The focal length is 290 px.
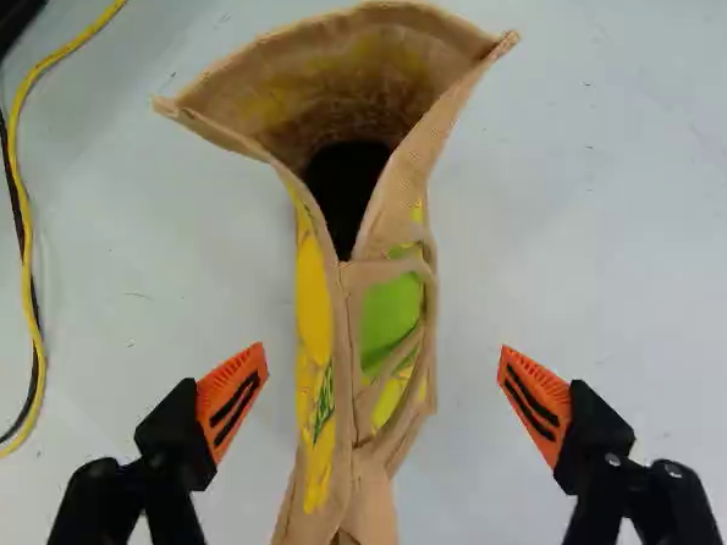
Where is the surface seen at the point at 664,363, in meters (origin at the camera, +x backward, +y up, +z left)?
(-0.430, -0.148, -0.491)

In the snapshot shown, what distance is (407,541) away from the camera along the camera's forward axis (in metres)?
0.483

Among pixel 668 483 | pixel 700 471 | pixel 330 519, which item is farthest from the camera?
pixel 700 471

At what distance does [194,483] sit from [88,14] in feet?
2.564

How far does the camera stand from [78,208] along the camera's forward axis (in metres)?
0.533

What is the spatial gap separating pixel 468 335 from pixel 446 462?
0.225m

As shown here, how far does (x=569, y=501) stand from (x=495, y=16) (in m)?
0.801

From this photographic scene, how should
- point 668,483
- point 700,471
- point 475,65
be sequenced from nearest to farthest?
point 668,483 → point 475,65 → point 700,471

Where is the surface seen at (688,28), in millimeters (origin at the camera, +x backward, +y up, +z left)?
(-413, 380, -503)

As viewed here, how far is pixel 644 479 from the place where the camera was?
3.56 inches

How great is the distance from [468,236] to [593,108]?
0.883 feet

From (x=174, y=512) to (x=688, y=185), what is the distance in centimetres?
68.9

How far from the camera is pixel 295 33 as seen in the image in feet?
0.558

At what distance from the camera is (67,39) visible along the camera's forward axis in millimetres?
529

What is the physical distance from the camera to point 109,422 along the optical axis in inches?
21.29

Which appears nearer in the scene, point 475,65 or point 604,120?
point 475,65

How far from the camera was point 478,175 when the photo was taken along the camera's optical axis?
457 mm

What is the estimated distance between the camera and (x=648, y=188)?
42.8cm

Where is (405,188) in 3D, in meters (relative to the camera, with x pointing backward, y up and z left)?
(-0.196, 0.055, -0.028)

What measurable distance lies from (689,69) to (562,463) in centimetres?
65.4

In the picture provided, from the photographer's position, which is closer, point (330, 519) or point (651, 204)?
point (330, 519)

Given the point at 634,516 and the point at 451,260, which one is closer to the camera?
the point at 634,516

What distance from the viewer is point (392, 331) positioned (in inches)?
14.27
